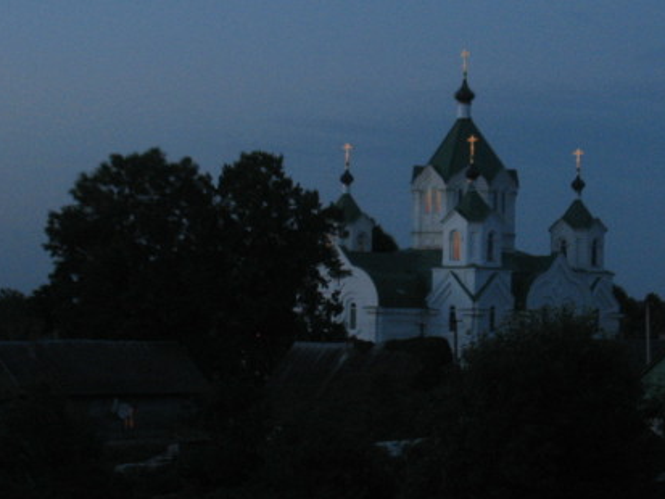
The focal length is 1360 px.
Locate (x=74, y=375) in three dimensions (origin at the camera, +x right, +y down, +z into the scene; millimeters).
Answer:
(-7731, 3800, 41731)

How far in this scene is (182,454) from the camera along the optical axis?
31.6 metres

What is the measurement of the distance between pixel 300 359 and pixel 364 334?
2711cm

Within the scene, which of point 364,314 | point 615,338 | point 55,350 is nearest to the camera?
point 615,338

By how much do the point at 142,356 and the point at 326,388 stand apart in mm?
6167

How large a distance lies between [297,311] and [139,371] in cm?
843

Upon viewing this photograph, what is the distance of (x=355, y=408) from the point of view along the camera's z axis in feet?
106

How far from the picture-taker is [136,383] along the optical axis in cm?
4257

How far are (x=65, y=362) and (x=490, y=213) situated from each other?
36.0m

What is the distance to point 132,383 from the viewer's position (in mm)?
42540

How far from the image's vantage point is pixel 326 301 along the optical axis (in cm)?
5057

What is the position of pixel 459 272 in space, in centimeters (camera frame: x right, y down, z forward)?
(683, 126, 7306)

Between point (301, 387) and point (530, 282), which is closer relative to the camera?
point (301, 387)

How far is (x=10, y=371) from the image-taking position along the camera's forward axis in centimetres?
4106

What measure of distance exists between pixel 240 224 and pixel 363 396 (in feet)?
45.8

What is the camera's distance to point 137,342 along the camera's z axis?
148 feet

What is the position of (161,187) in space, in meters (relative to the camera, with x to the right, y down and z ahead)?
(-6.16, -2.24, 49.82)

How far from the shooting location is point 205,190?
4972cm

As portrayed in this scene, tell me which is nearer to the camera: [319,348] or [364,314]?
[319,348]

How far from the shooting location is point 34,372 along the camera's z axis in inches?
1626

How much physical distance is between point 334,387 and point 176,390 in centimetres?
495

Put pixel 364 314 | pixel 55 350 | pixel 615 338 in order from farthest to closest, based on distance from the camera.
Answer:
pixel 364 314
pixel 55 350
pixel 615 338
